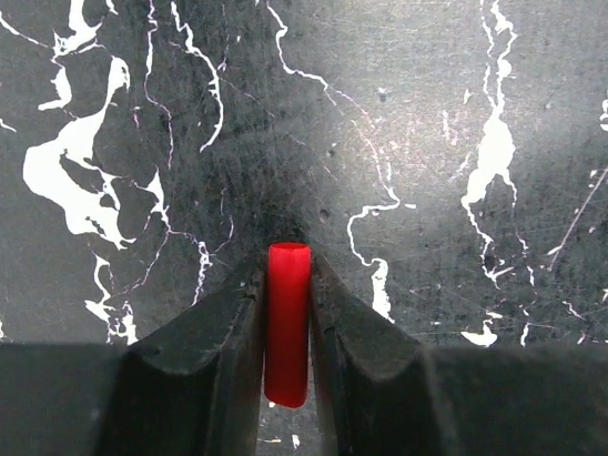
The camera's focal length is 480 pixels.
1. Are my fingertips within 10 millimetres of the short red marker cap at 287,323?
No.
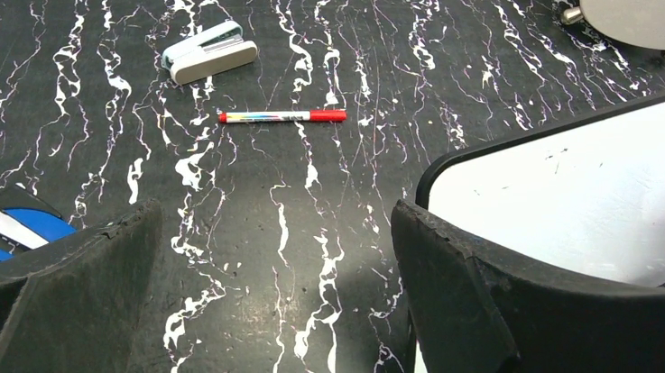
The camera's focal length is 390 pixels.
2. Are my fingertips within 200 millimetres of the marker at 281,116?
No.
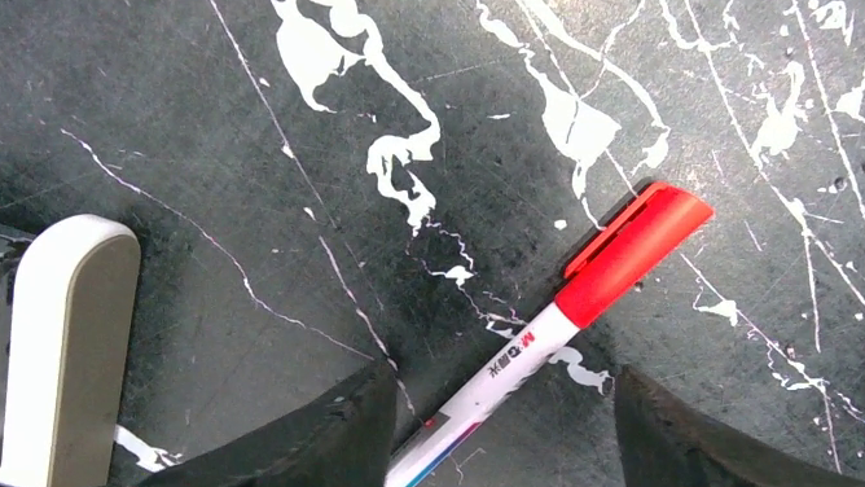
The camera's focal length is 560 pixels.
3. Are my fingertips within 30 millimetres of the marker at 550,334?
Yes.
